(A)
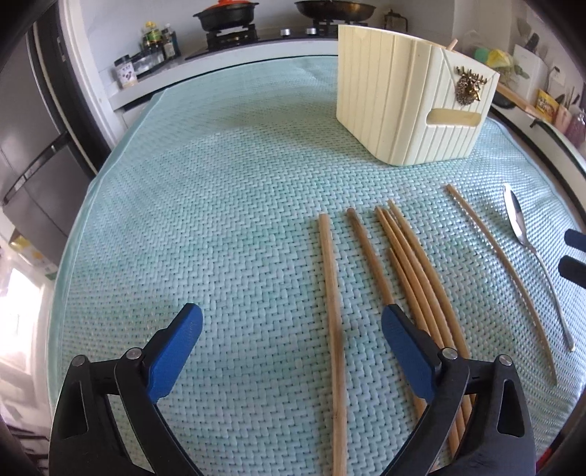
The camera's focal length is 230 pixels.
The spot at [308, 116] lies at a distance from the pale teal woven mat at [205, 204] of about 0.18m.
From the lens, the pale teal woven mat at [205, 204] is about 0.18m away.
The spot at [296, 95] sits 0.31m from the camera.
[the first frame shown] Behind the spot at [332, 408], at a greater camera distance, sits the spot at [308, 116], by 0.16m.
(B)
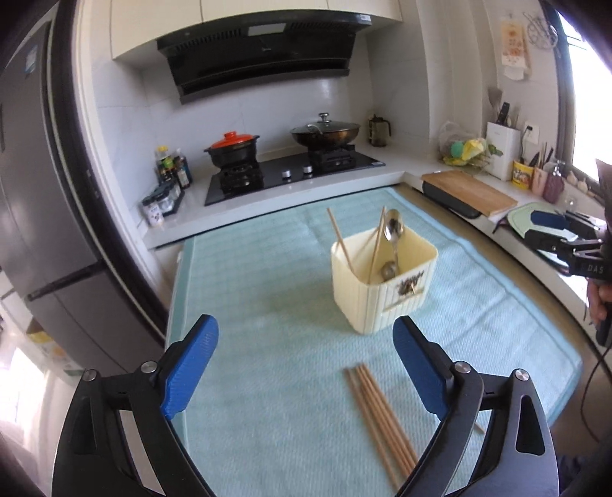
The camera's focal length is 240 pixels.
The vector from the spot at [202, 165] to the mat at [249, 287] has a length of 0.93m.
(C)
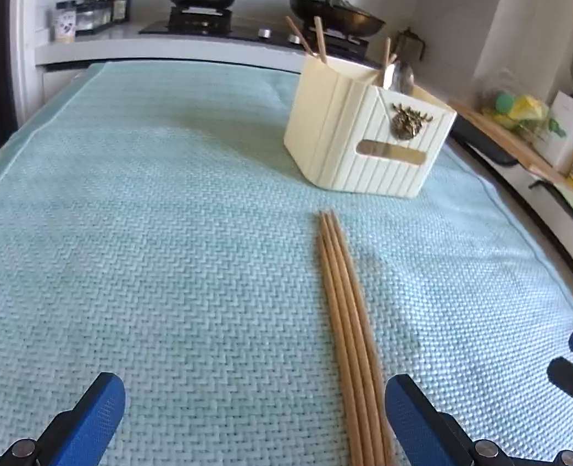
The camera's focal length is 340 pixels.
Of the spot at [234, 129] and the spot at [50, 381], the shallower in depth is the spot at [50, 381].
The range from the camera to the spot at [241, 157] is 0.38m.
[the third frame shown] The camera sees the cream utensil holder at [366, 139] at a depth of 0.33m.
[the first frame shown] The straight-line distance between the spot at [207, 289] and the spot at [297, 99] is 0.30m.
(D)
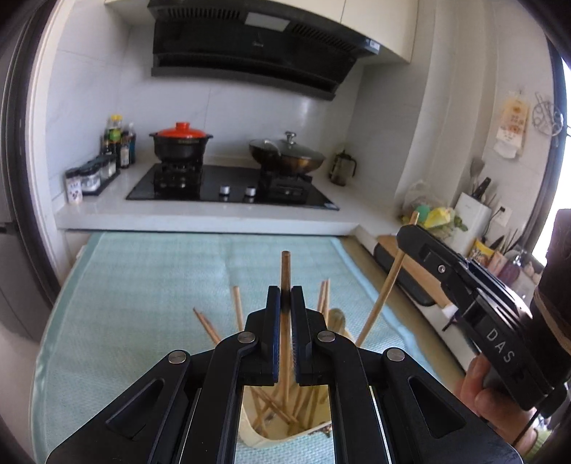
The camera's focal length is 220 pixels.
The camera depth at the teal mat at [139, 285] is 0.39m.
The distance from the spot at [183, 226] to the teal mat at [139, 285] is 0.22m.
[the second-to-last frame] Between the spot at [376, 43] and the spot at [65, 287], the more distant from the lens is the spot at [376, 43].
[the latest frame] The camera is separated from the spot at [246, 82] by 0.89m.
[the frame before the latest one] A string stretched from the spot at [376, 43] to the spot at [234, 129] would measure 1.18m.
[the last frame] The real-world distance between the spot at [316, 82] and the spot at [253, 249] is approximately 0.85m.
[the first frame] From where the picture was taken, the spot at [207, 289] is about 0.14m away.
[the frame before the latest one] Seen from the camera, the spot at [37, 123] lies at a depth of 0.36m.
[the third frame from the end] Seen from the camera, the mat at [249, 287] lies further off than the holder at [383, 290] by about 0.21m.
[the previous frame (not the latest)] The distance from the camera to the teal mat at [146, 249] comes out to 0.24m.
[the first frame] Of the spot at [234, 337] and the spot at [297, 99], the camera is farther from the spot at [297, 99].
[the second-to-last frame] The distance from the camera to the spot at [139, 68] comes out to 0.62m.
